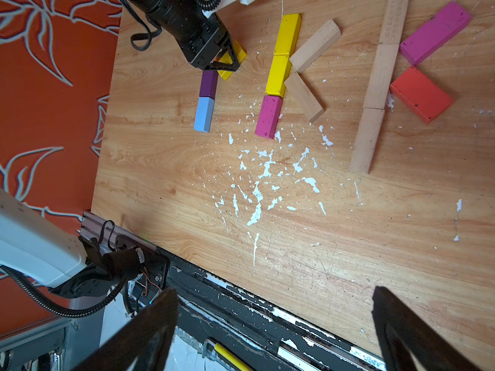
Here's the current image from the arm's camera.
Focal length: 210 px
(1) If the red block at (413, 87) rolls and bumps the yellow block at (281, 63), does the yellow block at (281, 63) get pushed right or left as the camera sees it?
Solution: Left.
(2) Between the yellow block at (281, 63) and the red block at (413, 87), which would min() with key set to pixel x return, the red block at (413, 87) or the yellow block at (281, 63)?
Solution: The yellow block.
(3) Suppose scene points in front of the lens get negative z values. Which object's z is the minimum of the two, the red block at (413, 87) or the light blue block at (204, 111)?
Solution: The light blue block.
(4) Shifting the gripper to the camera's left: is that moving closer to the light blue block at (204, 111)?
Solution: Yes.
